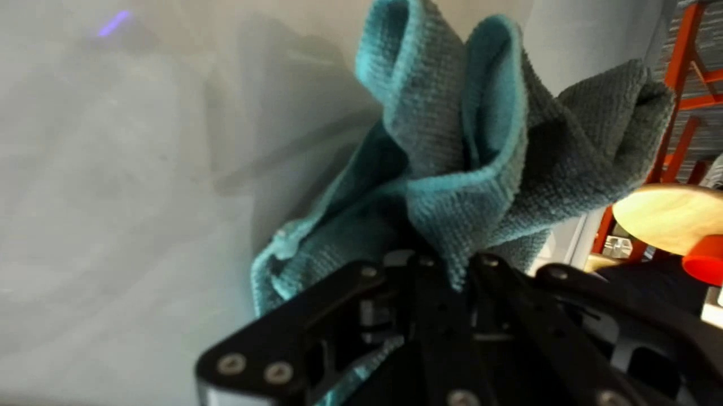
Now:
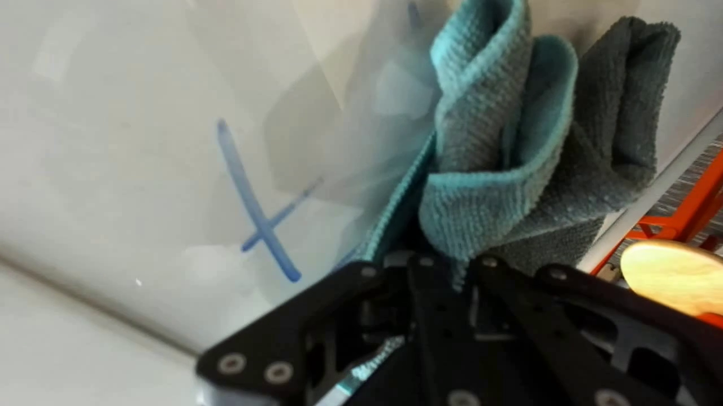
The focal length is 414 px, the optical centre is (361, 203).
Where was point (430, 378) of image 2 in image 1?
on the gripper
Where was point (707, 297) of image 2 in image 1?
[700, 222]
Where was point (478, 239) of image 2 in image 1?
moved
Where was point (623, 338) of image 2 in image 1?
on the gripper
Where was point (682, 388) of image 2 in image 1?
on the gripper
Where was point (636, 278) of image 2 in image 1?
[633, 227]
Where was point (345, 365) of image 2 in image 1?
on the gripper
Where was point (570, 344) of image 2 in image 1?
on the gripper
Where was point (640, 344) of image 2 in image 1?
on the gripper
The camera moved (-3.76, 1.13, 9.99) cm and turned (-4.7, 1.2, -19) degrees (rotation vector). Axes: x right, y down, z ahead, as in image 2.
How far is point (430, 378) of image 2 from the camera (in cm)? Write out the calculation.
Same point in image 1: it moves with the camera, so can't triangulate
Depth ≈ 7.5 cm
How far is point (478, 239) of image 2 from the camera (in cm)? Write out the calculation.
Same point in image 1: it moved, so can't triangulate
Depth ≈ 13.2 cm
